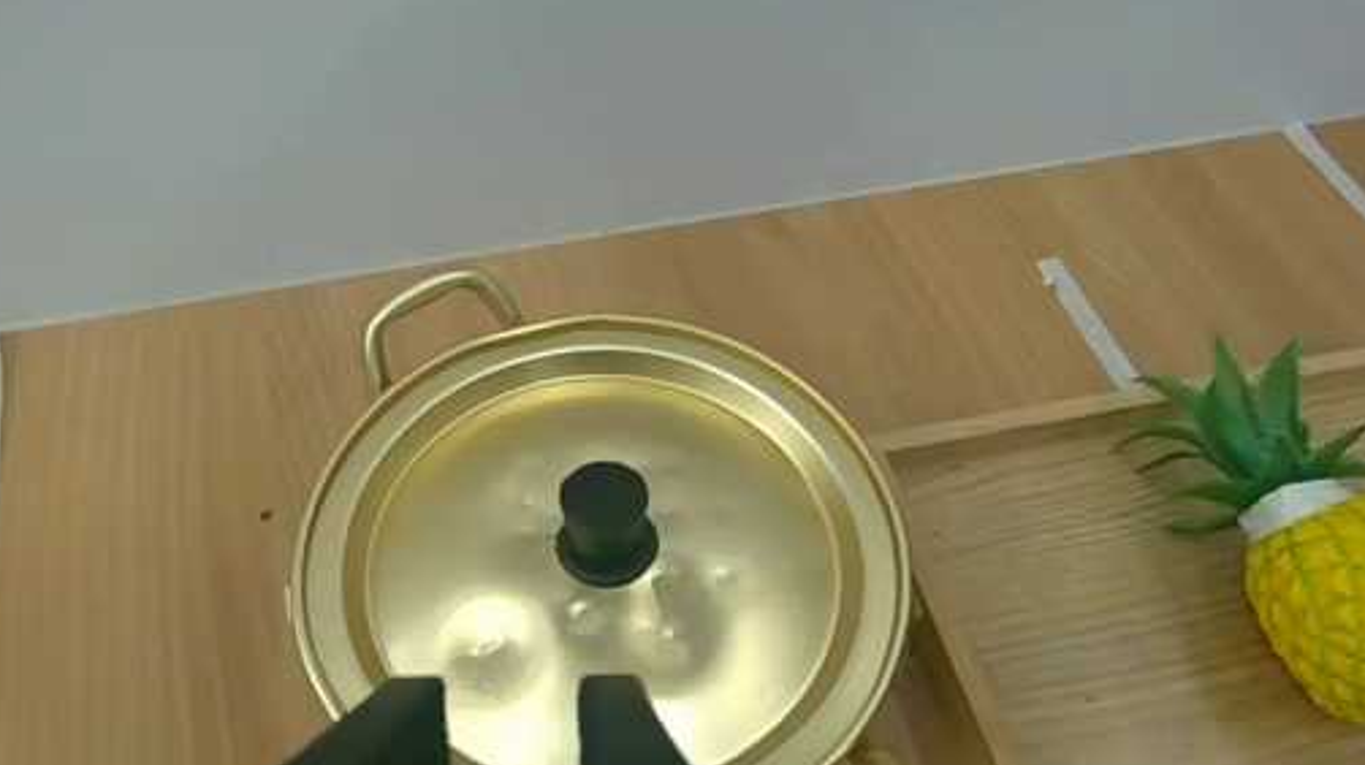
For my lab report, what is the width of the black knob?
0.9 inches
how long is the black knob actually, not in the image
1.3 inches
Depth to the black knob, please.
10.7 inches
